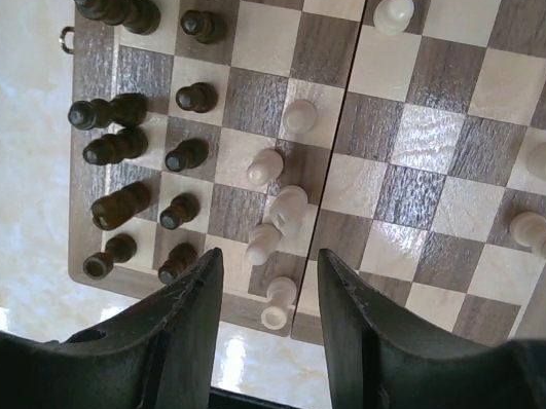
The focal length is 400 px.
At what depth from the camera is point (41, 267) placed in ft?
0.935

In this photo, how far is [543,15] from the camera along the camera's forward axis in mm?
174

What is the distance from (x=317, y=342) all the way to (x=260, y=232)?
0.079m

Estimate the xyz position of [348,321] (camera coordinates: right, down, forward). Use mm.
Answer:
(16, 25, 87)

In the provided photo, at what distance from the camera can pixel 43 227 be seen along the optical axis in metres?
0.275

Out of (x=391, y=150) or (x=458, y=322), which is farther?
(x=458, y=322)

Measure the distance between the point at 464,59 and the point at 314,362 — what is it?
0.206 metres

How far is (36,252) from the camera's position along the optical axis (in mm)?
282

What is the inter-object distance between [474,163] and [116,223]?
179 mm

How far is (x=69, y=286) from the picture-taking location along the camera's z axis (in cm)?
28.6

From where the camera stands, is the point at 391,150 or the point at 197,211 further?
the point at 197,211

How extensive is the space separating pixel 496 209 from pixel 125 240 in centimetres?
20.1

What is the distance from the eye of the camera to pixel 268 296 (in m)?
0.226

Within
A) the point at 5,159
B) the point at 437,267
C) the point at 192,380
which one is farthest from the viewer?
the point at 5,159

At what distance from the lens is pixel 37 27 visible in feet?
0.773

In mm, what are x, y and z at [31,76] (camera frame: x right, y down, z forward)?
(-147, -78, 245)

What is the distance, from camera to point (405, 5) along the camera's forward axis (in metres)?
0.157

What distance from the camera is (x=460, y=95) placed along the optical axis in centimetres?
18.8

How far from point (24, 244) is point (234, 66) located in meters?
0.199

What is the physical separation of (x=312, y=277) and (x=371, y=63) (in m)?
0.118

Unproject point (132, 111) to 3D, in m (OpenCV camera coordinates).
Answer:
(-0.071, -0.047, 0.203)

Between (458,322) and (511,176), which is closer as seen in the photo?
(511,176)

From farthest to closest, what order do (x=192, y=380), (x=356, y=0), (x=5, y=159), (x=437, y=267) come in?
(x=5, y=159)
(x=437, y=267)
(x=356, y=0)
(x=192, y=380)
